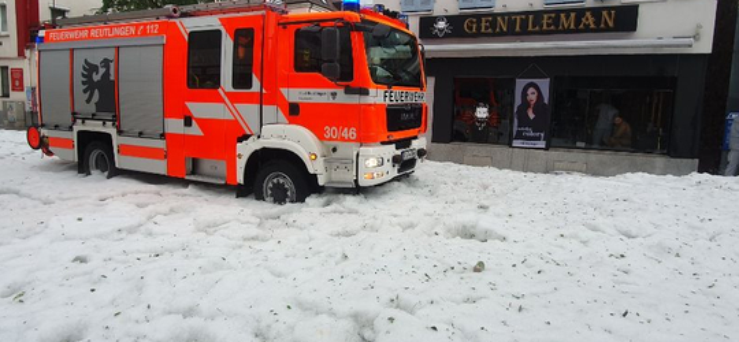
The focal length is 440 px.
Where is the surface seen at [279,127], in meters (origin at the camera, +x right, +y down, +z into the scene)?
(-1.26, -0.62, 6.26)

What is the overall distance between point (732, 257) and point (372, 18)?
5110mm

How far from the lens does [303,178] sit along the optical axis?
6.33 metres

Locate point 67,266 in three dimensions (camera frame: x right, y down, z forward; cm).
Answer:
(-271, 85, 412)

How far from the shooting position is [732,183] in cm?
765

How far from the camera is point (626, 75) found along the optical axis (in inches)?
403

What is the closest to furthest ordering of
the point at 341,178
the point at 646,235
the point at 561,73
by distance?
the point at 646,235 → the point at 341,178 → the point at 561,73

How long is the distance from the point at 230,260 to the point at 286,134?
93.6 inches

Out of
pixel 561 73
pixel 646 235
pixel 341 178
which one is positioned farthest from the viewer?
pixel 561 73

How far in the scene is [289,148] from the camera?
619cm

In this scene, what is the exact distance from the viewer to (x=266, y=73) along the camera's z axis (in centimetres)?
628

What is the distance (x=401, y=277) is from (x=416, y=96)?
3.90m

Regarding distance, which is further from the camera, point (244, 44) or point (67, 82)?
point (67, 82)

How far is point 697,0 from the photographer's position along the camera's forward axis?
30.9ft

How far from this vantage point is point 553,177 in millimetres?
9139

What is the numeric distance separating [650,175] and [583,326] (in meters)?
7.37

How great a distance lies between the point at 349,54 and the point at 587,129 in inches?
304

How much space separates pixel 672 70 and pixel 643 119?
126cm

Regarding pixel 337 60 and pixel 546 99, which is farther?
pixel 546 99

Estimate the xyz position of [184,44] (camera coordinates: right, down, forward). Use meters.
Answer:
(-2.88, -1.99, 6.88)

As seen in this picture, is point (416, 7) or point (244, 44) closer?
point (244, 44)

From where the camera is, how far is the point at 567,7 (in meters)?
10.3

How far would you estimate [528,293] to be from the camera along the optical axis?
360 centimetres
